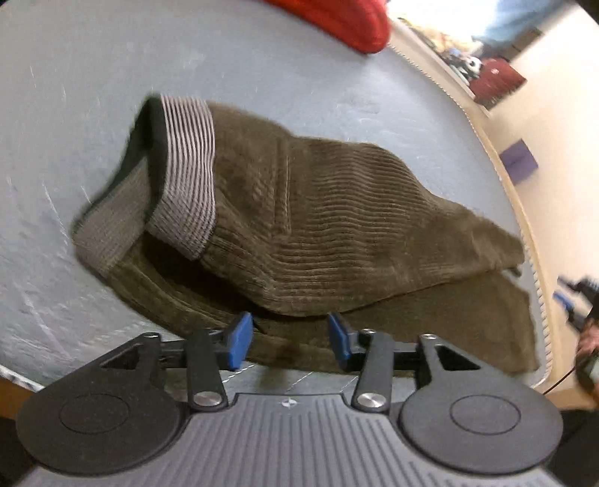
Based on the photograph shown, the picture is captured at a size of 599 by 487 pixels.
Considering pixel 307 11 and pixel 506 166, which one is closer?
pixel 307 11

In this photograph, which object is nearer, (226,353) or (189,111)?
(226,353)

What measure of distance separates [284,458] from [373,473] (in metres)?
0.018

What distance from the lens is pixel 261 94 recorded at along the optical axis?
0.324 metres

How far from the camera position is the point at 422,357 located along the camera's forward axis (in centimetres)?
8.0

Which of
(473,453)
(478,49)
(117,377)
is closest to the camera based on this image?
(473,453)

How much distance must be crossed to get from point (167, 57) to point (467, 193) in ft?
2.296

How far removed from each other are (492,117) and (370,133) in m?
1.615

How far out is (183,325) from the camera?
170 millimetres

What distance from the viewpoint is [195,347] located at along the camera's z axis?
86 millimetres

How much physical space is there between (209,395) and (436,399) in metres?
0.058

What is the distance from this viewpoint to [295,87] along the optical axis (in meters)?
0.374

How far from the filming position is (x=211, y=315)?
0.583 ft

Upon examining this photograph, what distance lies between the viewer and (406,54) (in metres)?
1.085

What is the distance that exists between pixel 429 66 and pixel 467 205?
1.109m

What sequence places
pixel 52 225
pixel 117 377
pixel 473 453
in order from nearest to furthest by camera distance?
1. pixel 473 453
2. pixel 117 377
3. pixel 52 225

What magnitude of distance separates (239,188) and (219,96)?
178 millimetres

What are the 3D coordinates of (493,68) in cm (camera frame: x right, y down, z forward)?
(127.5, -113.4, 108.8)

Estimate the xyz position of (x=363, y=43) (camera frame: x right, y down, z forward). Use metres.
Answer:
(0.229, -0.645, 0.668)

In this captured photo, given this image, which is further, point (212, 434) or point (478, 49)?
point (478, 49)

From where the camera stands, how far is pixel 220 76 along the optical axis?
0.300m

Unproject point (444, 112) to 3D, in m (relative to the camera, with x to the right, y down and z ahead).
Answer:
(0.589, -0.522, 0.845)

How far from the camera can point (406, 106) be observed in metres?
0.613
